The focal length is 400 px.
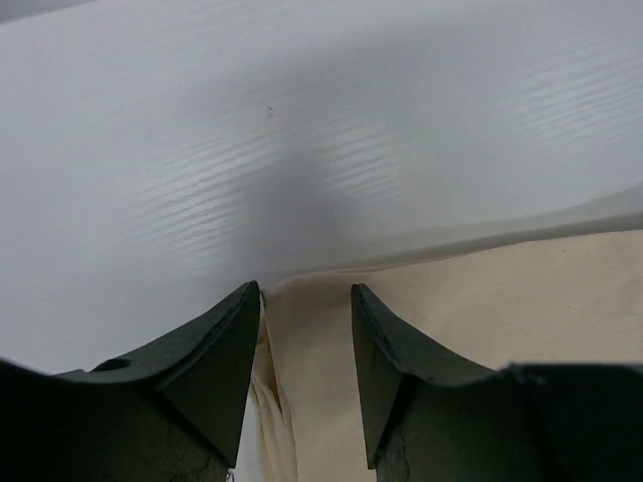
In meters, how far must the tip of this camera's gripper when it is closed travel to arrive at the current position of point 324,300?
0.021

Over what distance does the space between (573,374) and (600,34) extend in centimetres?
18.0

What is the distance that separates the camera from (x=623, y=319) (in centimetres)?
18.3

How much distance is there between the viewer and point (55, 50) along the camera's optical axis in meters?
0.147

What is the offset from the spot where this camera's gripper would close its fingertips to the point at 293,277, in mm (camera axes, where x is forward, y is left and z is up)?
(20, 6, 3)

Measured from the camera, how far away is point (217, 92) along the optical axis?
0.502 ft

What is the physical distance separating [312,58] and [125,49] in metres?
0.071

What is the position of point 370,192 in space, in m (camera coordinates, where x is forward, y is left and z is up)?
(0.164, -0.021, 0.022)

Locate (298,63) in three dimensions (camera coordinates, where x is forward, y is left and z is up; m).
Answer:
(0.152, 0.008, 0.070)

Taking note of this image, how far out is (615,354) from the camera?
186 millimetres

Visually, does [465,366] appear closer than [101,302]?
Yes

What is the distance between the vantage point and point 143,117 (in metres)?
0.154

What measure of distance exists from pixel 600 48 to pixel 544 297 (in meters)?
0.106

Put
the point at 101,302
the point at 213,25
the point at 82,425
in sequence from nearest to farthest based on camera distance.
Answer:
the point at 82,425 < the point at 213,25 < the point at 101,302

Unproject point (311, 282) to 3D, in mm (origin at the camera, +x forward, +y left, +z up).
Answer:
(166, 3, -16)

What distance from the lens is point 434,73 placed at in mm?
156

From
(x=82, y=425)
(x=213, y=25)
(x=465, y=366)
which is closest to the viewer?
(x=82, y=425)

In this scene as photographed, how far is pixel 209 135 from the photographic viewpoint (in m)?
0.156

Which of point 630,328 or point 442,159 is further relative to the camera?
point 630,328

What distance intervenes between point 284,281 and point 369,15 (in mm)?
111

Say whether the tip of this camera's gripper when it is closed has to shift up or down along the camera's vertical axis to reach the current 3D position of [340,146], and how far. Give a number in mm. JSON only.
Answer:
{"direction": "up", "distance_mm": 57}

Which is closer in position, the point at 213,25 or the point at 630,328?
the point at 213,25

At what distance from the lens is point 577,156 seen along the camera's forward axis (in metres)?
0.166

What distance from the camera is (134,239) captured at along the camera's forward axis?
0.163 metres

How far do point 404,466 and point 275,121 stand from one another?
0.128 metres

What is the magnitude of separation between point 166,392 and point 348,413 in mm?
134

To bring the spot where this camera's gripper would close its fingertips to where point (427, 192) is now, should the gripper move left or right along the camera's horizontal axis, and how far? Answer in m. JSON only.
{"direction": "right", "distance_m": 0.050}
